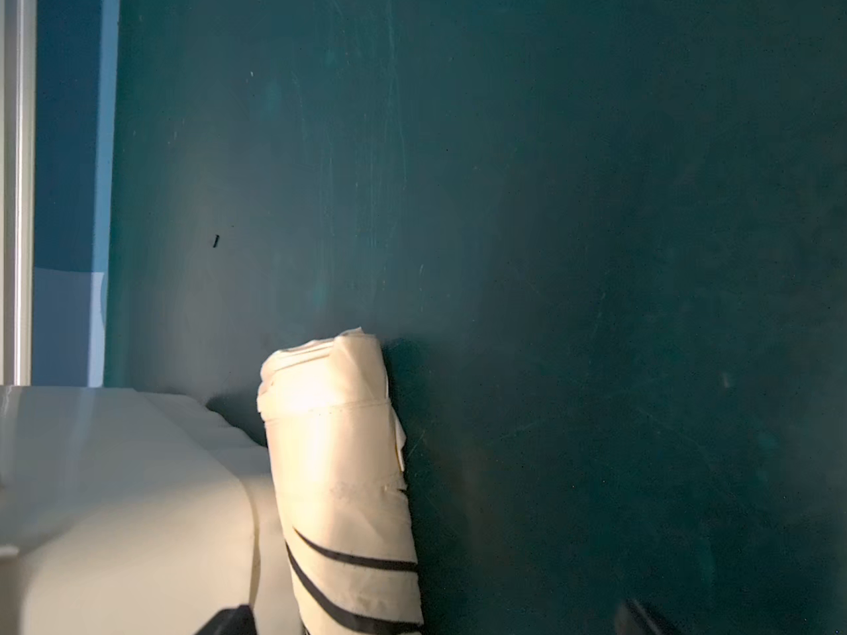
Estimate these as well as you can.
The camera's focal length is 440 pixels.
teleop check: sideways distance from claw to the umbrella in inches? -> left: 1 in
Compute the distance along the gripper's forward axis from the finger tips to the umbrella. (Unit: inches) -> 2 in
